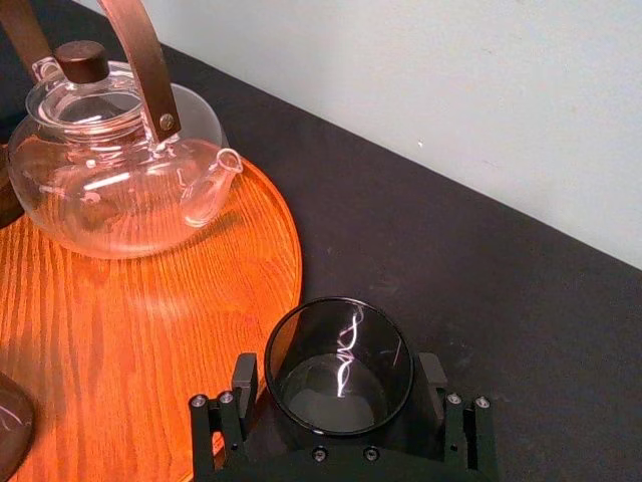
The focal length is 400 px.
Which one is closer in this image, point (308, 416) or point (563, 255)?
point (308, 416)

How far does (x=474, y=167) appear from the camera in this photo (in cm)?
33.1

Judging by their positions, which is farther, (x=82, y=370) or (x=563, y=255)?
(x=563, y=255)

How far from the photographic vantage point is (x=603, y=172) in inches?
10.75

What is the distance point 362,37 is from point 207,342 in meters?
0.273

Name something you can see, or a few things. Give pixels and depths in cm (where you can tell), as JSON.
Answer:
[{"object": "glass", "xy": [339, 345]}, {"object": "tray", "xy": [150, 331], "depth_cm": 24.2}]

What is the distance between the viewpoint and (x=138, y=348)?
0.769 feet

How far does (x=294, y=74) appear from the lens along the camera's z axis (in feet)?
1.334

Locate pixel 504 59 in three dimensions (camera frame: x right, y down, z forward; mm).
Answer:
(125, -130, 272)

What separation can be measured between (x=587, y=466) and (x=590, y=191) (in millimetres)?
185

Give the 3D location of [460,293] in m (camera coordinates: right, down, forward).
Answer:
(0.094, 0.032, 0.268)

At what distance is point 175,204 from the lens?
0.247 metres

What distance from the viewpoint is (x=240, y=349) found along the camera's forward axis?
0.234 meters

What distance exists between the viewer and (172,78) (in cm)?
46.8

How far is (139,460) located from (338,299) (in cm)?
12.7

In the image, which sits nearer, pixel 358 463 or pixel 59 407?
pixel 358 463

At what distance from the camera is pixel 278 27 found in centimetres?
38.5

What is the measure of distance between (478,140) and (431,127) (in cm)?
4.2
